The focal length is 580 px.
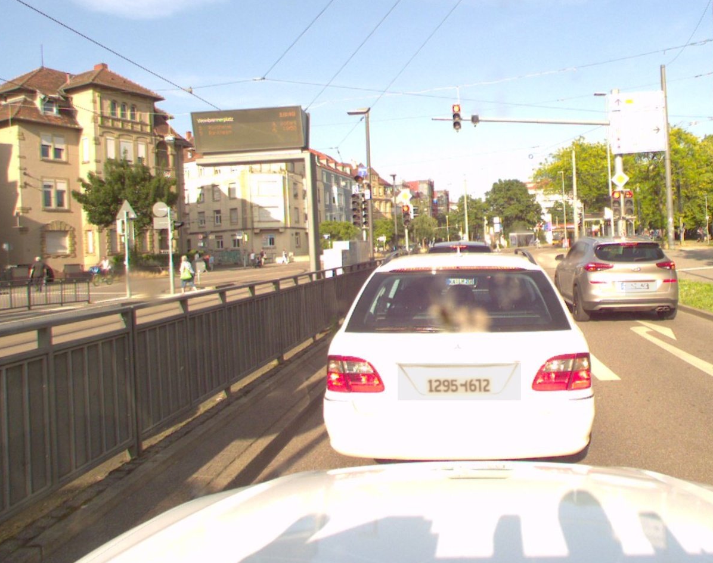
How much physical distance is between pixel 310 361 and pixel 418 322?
4.02m

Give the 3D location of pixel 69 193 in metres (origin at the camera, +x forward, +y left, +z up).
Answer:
(43.90, 19.25, 6.20)

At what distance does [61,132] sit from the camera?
51285mm

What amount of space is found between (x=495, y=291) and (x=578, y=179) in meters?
66.4

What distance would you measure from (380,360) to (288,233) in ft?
252

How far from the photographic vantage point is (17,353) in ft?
10.4

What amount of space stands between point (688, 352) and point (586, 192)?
6148 cm

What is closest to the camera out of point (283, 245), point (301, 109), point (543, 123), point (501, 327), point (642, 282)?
point (501, 327)

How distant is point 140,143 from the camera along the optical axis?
179 ft

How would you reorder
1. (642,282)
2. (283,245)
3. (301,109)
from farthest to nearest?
(283,245), (642,282), (301,109)

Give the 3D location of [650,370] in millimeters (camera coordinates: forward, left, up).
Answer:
(6406, -3478, -1048)

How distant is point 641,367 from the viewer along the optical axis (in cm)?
661

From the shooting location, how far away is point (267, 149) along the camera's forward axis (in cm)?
893

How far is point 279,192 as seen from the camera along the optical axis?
256 ft

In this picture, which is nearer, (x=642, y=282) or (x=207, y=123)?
(x=207, y=123)

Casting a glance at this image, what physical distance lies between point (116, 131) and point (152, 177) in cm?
970

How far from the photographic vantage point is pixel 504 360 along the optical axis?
3.36 metres

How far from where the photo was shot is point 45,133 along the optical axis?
50290mm

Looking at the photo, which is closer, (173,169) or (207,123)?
(207,123)

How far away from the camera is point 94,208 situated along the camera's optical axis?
44630 mm

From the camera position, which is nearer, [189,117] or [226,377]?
[226,377]

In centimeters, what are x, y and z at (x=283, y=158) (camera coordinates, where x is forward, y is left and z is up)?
(884, 101, 182)

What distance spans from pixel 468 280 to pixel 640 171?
1965 inches
